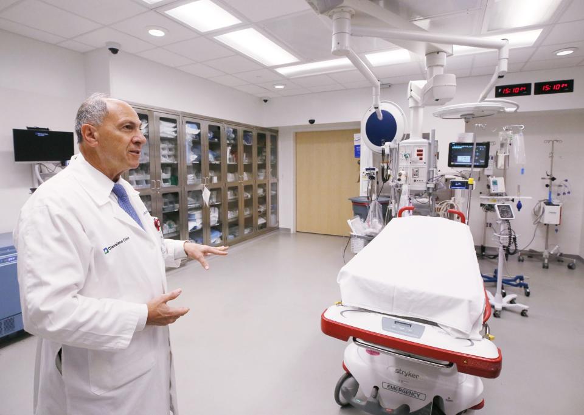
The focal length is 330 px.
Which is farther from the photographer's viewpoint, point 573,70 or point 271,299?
point 573,70

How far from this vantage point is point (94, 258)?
1.07 meters

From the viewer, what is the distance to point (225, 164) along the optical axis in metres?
5.46

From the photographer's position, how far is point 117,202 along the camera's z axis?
1.22 metres

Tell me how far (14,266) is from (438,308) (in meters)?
3.15

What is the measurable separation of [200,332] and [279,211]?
436 centimetres

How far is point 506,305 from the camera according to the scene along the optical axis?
3.22 meters

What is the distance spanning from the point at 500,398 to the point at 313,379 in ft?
3.93

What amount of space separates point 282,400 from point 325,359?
53cm

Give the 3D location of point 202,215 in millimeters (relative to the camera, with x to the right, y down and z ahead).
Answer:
(-1395, 118, 5055)

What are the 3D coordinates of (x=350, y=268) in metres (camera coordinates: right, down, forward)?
(0.30, 0.31, 1.66)

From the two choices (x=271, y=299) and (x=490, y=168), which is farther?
(x=490, y=168)

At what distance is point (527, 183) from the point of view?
507cm

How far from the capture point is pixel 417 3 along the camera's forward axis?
242 centimetres

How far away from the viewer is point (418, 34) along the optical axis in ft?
6.48

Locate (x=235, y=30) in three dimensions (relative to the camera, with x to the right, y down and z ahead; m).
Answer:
(-0.55, -1.73, 3.18)

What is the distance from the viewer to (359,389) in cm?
209

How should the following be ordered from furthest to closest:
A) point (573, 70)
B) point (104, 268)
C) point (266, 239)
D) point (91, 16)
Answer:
1. point (266, 239)
2. point (573, 70)
3. point (91, 16)
4. point (104, 268)

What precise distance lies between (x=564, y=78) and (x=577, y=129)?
898 millimetres

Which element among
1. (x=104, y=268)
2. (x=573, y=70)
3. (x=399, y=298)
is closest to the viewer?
(x=104, y=268)

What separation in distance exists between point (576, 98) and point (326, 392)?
4.94 metres

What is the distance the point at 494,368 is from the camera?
3.91ft

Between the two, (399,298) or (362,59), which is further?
(362,59)
